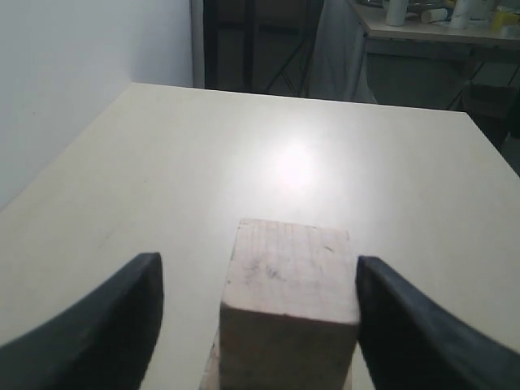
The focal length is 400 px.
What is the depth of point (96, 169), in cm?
55.9
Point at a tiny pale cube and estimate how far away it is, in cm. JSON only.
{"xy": [288, 289], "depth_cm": 11.1}
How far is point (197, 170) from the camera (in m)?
0.578
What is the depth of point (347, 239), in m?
0.131
